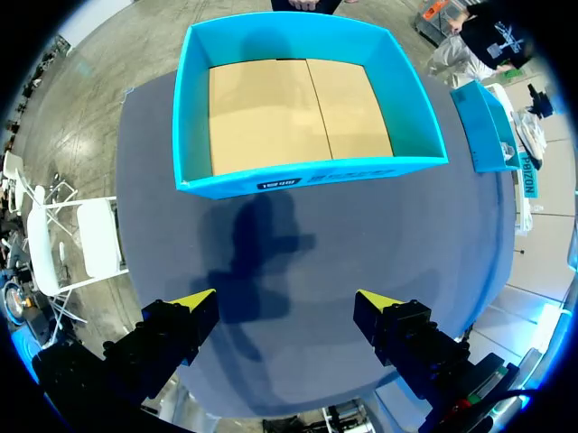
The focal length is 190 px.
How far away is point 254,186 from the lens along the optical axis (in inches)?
9.34

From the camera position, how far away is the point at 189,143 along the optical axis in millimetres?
197

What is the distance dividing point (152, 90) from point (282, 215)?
41.5 centimetres

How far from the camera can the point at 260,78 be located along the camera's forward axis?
299 mm

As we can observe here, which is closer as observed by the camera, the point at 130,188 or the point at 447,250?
the point at 130,188

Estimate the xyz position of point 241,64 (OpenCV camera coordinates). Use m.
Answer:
(-0.096, -0.327, 0.291)

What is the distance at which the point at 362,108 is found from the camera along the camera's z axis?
0.33m

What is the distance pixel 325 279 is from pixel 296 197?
159 mm

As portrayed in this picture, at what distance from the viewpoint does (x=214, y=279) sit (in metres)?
0.32

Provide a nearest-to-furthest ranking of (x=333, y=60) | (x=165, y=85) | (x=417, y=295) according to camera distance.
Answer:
(x=165, y=85) → (x=333, y=60) → (x=417, y=295)

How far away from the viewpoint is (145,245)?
0.29 m

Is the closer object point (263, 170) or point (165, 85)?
point (263, 170)

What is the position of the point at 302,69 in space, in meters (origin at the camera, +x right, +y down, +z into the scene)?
(0.030, -0.316, 0.307)

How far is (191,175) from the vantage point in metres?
0.20

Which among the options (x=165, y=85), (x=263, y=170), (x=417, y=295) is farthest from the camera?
(x=417, y=295)

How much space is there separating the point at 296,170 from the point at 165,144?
27.8cm

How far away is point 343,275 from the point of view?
0.34 m

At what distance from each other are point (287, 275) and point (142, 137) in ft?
1.33

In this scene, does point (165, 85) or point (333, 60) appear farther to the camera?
point (333, 60)

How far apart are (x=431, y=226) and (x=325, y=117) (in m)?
0.35

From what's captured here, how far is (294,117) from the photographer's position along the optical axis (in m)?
0.31

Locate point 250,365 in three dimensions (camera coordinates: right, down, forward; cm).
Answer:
(-8.3, 32.5, 33.2)

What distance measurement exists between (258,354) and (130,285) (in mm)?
378
